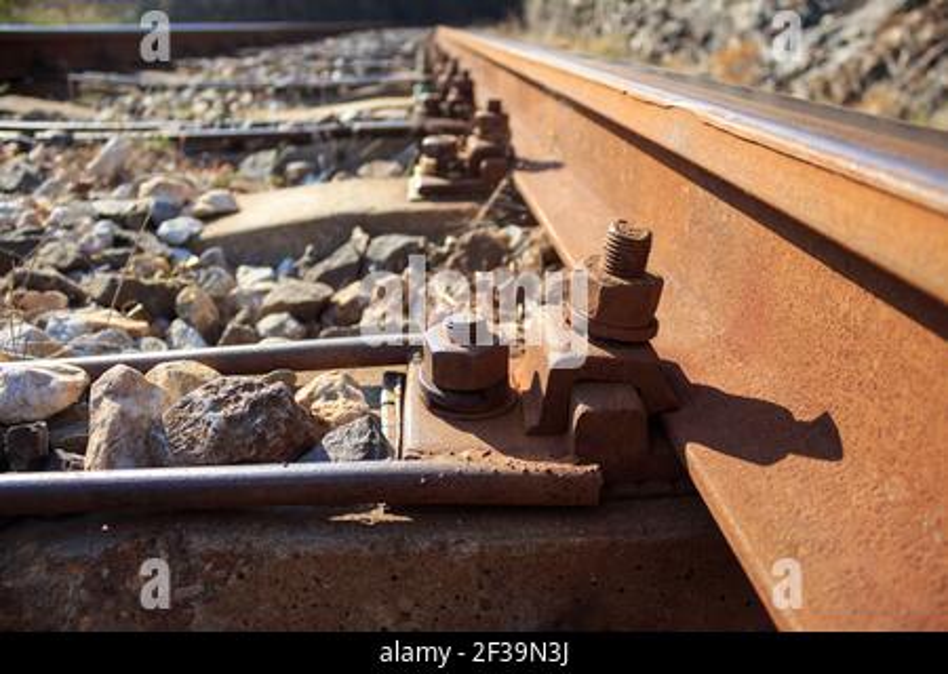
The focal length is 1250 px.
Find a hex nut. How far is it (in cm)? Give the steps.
Location: (462, 363)
Endpoints: (424, 352), (506, 373)
Apparent span = sqrt((506 - 424)**2 + (373 - 352)**2) = 85 px
Real span ~ 4.1 cm
Distance from the camera = focal length * real span / apparent span = 1250 * 4.1 / 85 = 60.3 cm
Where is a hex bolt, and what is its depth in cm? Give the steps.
Location: (626, 251)
Endpoints: (624, 279), (628, 224)
Apparent span = sqrt((628 - 624)**2 + (279 - 224)**2) = 55 px
Real span ~ 2.6 cm
Distance from the camera = focal length * real span / apparent span = 1250 * 2.6 / 55 = 59.1 cm
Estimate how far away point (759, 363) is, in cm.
56.5
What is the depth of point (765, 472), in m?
0.517
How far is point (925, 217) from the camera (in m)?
0.442
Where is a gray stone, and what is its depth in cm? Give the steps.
Location: (239, 424)
Endpoints: (165, 426), (314, 422)
Apparent span = sqrt((314 - 165)**2 + (426 - 422)**2) = 149 px
Real span ~ 7.2 cm
Distance from the camera = focal length * real span / apparent span = 1250 * 7.2 / 149 = 60.4 cm
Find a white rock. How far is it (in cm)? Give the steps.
Location: (125, 422)
Endpoints: (123, 468), (125, 367)
Apparent span = sqrt((125 - 123)**2 + (468 - 367)**2) = 101 px
Real span ~ 4.9 cm
Distance from the camera = focal length * real span / apparent span = 1250 * 4.9 / 101 = 60.6 cm
